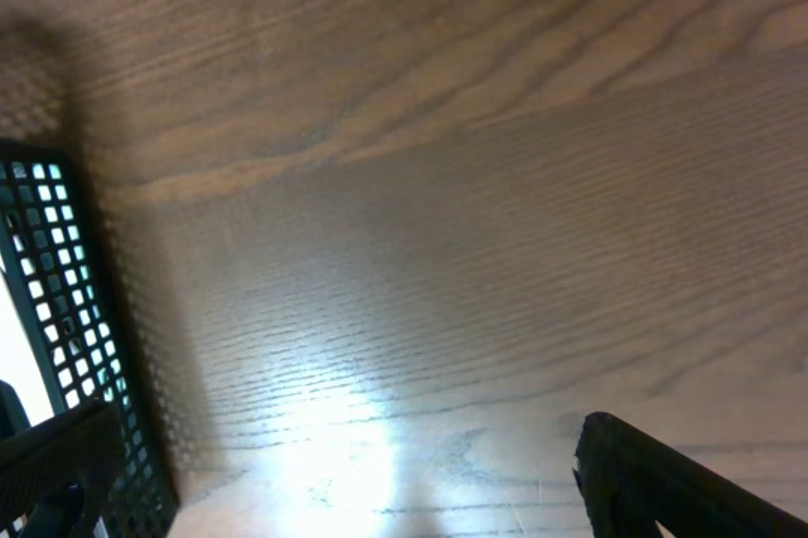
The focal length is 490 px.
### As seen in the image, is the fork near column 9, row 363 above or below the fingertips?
The fork near column 9, row 363 appears above the fingertips in the image.

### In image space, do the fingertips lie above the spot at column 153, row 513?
Yes.

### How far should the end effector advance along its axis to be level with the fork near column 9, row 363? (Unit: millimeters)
Estimated 193 millimeters.

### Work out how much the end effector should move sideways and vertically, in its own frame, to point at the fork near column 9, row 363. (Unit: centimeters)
Shift 22.6 centimeters left and 12.2 centimeters down.

